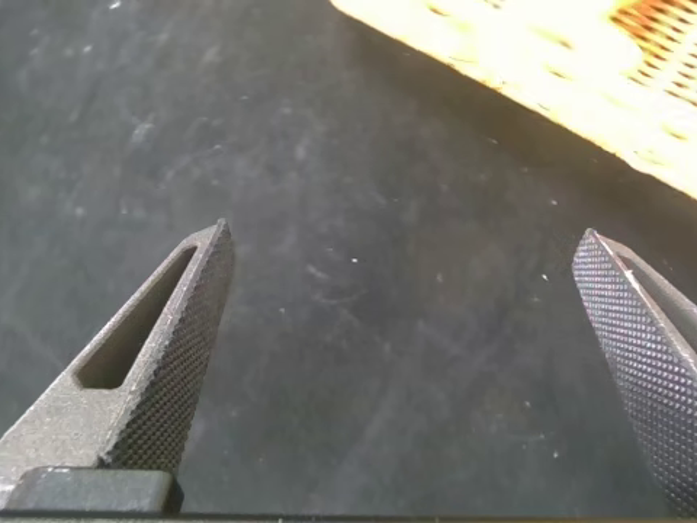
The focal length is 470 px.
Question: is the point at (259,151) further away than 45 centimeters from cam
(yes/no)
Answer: no

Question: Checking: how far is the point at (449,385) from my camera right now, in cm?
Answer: Maybe 25.8 centimeters.

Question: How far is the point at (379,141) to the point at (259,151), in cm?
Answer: roughly 7.8 centimeters

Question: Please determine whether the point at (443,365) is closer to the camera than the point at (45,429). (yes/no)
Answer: no

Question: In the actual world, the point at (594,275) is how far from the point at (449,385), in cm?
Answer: Looks like 14.8 centimeters.

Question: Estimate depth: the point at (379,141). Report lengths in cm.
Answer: The depth is 27.9 centimeters.

